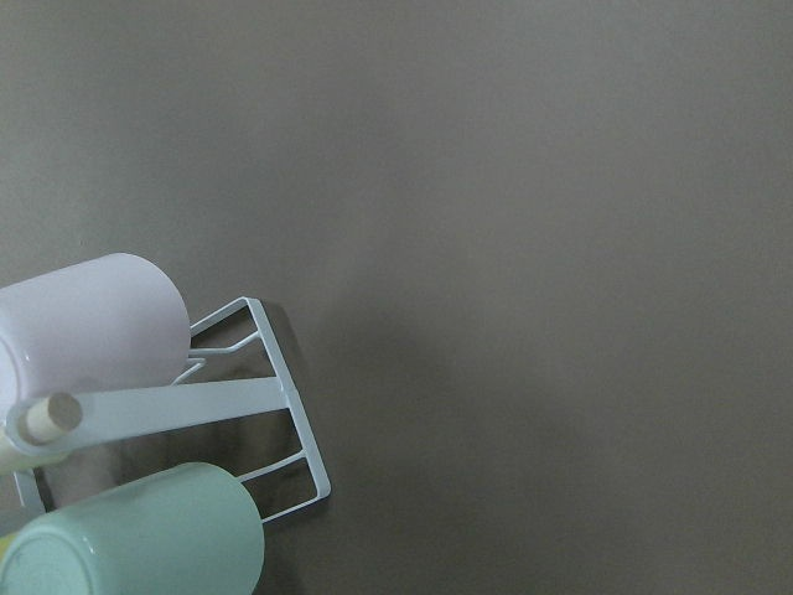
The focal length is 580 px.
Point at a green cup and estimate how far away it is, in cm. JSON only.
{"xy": [177, 532], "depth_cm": 23.0}
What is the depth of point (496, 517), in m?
0.31
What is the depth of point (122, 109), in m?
0.42
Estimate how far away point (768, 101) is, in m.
0.28
